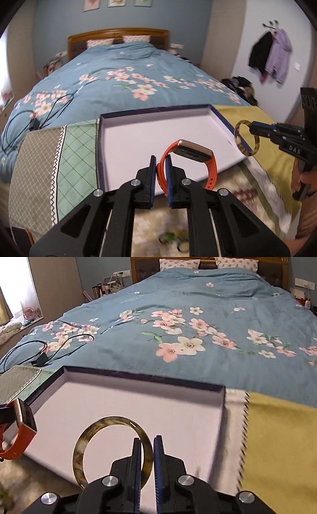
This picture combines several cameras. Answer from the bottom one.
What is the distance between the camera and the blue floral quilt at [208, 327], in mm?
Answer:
About 711 mm from the camera.
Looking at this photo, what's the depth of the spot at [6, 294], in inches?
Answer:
About 70.2 in.
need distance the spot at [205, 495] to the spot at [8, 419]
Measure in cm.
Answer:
That's roughly 20.5 cm.
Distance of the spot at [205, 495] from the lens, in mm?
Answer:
That's 65 mm.
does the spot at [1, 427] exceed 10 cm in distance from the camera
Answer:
yes
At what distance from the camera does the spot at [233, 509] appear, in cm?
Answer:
Roughly 6.3 cm from the viewpoint.
